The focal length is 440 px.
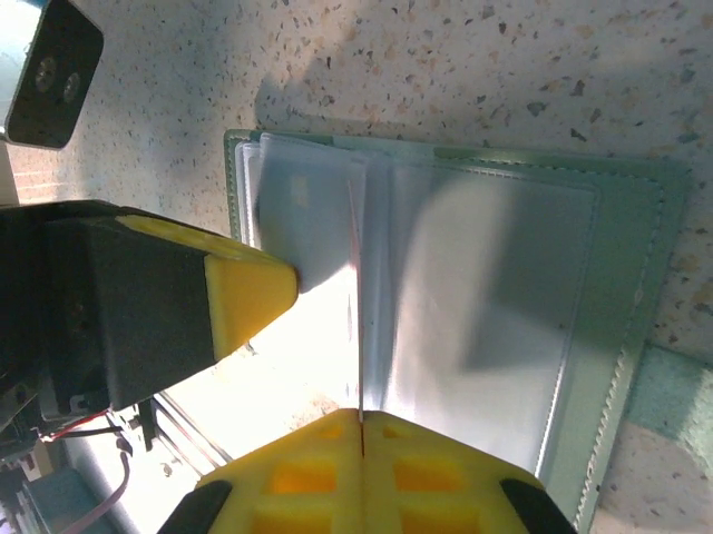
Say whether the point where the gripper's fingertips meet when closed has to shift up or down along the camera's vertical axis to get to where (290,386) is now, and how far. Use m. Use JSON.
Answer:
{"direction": "down", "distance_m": 0.021}

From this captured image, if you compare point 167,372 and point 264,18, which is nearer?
point 167,372

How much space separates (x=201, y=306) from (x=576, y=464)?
115mm

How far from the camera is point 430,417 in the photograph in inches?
5.77

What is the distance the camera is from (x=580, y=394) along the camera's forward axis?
108 millimetres

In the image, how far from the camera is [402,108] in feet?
0.424

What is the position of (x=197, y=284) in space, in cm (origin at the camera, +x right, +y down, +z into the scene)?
(-4.9, 0.4, 13.2)

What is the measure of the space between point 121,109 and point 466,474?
278 mm

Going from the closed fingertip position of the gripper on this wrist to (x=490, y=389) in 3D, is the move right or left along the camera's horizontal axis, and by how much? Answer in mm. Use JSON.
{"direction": "right", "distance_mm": 37}

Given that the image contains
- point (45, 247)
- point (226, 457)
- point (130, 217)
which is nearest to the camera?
point (45, 247)

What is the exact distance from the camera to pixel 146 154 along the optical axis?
0.249m

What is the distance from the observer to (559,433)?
4.50 inches

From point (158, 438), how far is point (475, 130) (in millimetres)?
374

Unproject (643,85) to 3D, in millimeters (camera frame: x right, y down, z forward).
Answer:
(59, -39, 89)

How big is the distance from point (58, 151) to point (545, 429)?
40.9 centimetres

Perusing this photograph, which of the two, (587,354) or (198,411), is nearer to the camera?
(587,354)

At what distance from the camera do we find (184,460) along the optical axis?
0.340m

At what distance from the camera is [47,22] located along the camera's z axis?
11.2cm

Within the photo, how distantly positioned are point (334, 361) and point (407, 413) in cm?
3.9

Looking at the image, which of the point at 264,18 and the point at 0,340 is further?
the point at 264,18

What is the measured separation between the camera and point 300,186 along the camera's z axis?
16.0 centimetres

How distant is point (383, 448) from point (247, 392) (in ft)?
0.607

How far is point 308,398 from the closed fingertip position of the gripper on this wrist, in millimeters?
115

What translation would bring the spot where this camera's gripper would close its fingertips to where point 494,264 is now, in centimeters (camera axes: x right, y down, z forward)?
(3.4, -3.7, 2.2)

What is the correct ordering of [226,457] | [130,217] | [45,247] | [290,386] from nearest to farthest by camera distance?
1. [45,247]
2. [130,217]
3. [290,386]
4. [226,457]

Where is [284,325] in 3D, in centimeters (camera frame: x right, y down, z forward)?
(-3.3, 2.4, 19.4)

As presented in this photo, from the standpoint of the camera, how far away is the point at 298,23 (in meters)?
0.147
